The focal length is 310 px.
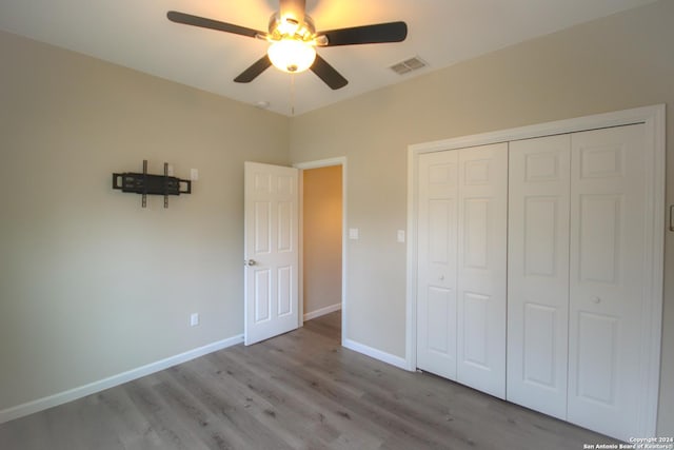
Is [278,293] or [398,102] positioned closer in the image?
[398,102]

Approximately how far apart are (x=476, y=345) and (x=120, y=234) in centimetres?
321

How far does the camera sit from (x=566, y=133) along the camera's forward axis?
83.9 inches

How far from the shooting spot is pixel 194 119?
313cm

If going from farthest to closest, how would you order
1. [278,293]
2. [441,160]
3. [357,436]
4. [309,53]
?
1. [278,293]
2. [441,160]
3. [357,436]
4. [309,53]

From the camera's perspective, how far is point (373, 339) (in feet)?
10.5

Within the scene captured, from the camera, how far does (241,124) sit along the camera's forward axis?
3518mm

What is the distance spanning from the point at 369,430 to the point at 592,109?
2.63 m

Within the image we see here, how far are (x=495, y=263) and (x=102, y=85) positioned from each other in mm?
3567

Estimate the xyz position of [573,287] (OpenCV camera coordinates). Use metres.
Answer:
(1.65, 0.43, 2.13)

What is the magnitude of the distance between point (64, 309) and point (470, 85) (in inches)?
147

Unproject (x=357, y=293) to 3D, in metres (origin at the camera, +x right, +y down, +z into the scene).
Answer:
(0.23, 0.75, 3.35)

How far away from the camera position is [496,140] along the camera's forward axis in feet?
7.90

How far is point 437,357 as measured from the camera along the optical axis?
277 cm

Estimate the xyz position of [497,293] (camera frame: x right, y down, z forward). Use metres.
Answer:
(1.29, 0.55, 2.44)

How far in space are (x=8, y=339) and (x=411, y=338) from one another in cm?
317

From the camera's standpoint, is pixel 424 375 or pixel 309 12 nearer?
pixel 309 12

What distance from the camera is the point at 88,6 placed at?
192 centimetres

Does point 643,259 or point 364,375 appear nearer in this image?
point 643,259

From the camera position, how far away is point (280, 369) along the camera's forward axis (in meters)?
2.93

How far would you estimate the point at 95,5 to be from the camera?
1.91 metres

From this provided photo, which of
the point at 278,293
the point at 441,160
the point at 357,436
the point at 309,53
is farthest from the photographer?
the point at 278,293

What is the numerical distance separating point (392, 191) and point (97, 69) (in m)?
2.76
